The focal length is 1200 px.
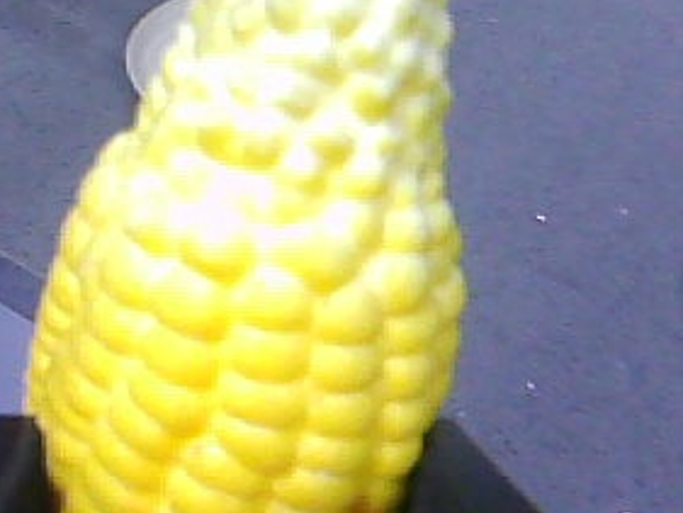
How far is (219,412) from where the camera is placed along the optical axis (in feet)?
0.327

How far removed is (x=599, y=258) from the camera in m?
0.782

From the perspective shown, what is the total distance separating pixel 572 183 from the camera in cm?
83.1

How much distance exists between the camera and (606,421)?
693mm

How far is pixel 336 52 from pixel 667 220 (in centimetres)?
75.3

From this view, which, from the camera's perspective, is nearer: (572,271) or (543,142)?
(572,271)

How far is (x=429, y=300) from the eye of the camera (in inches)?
4.06

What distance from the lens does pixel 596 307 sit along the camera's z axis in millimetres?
751

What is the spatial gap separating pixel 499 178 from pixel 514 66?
0.139 m

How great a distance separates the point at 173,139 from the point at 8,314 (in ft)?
2.251

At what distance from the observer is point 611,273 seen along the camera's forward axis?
2.542ft

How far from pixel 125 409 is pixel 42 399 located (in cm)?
1.8

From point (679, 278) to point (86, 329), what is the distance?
0.714 metres

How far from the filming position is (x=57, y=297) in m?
0.117

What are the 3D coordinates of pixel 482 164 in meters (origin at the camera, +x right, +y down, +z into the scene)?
(0.097, -0.064, 0.833)

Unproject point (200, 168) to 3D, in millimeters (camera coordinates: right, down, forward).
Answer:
(-12, -7, 98)

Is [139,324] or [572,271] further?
[572,271]

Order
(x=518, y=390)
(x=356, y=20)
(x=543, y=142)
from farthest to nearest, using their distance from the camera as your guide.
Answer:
(x=543, y=142) → (x=518, y=390) → (x=356, y=20)

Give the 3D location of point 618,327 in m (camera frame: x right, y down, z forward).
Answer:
(0.165, 0.042, 0.743)

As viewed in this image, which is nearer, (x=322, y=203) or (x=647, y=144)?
(x=322, y=203)

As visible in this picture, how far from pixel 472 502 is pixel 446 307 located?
0.66 inches

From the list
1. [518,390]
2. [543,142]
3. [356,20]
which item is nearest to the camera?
[356,20]

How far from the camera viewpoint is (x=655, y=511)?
656 mm
